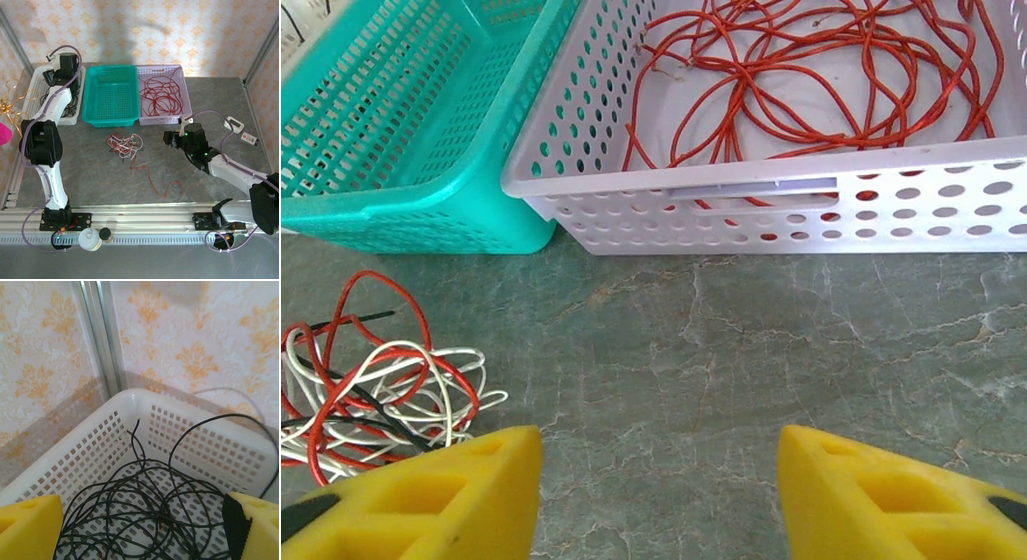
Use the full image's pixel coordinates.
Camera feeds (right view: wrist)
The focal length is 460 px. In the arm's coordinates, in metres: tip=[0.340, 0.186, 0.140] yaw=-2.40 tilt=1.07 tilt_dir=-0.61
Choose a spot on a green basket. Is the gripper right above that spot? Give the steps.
Green basket: at (397, 116)
Spot straight below the gripper: (767, 509)
Error right in the image: about -0.288 m
Error up in the image: about 0.330 m
Image right, in the arm's axes = (cos(yaw), sin(yaw)) = (cos(-2.40), sin(-2.40)) = (-0.737, -0.675)
Image up, in the arm's axes = (-sin(yaw), cos(yaw)) = (0.675, -0.737)
Move = error right * image right + error up * image up = -0.288 * (-0.737, -0.675) + 0.330 * (0.675, -0.737) = (0.435, -0.049) m
New position = tip + move = (0.340, 0.186) + (0.435, -0.049) = (0.775, 0.137) m
Distance to move = sqrt(0.435^2 + (-0.049)^2) = 0.438 m
Lined up (within 0.02 m)? 0.438 >= 0.02, so no
